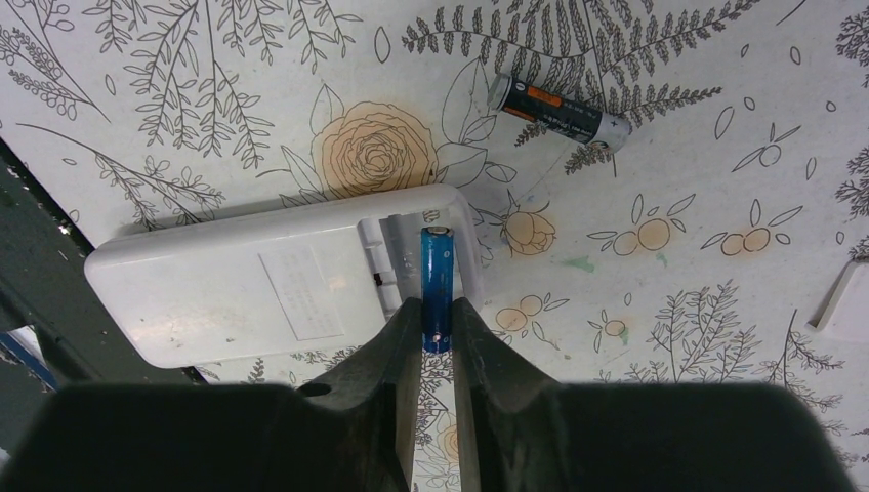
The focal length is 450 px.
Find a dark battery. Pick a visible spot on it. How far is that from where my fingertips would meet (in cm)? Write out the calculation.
Where the fingertips would meet: at (436, 305), depth ~ 14.9 cm
Dark battery: at (571, 118), depth ~ 12.7 cm
Ahead = object depth - fingertip depth = 12.7 - 14.9 = -2.2 cm
Right of the fingertips ~ 3.9 cm
Down from the fingertips ~ -5.6 cm
Distance = sqrt(ahead**2 + right**2 + down**2) = sqrt((-2.2)**2 + 3.9**2 + (-5.6)**2) = 7.2 cm
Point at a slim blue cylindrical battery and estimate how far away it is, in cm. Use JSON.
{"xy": [436, 236], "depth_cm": 13.3}
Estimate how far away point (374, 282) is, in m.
0.149
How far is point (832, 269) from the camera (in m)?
0.161
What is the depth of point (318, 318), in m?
0.156
